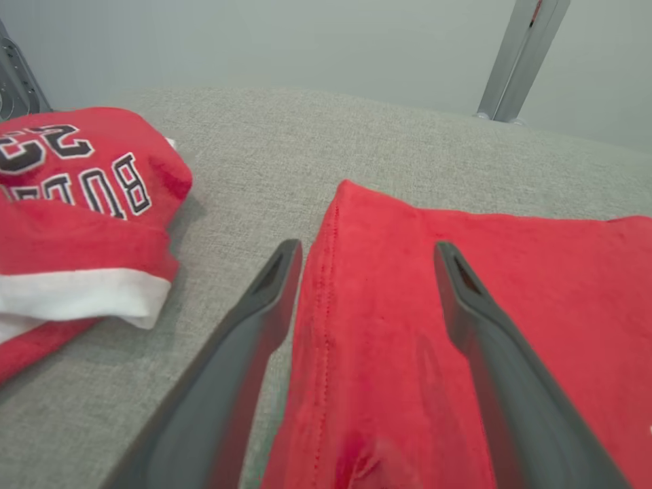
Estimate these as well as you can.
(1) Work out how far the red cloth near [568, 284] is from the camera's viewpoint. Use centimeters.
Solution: 15.2
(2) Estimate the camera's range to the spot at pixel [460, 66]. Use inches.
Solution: 20.7
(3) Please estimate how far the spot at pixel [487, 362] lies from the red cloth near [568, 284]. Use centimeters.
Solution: 12.0
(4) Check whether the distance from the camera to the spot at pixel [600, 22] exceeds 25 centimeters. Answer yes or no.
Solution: Yes.
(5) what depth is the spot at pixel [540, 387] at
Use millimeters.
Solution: 59
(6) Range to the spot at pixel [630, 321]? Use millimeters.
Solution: 138
